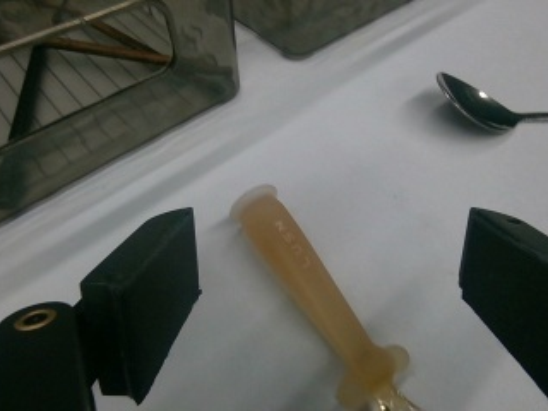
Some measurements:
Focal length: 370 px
what depth is the orange handle at (315, 297) at
Use cm.
13

So how far is the point at (362, 291) from the orange handle at (315, 297)? Use cm.
2

When you look at this photo, can you tell me which of the two, the point at (309, 19) or the point at (288, 334), is positioned farther away from the camera that took it?
point at (309, 19)

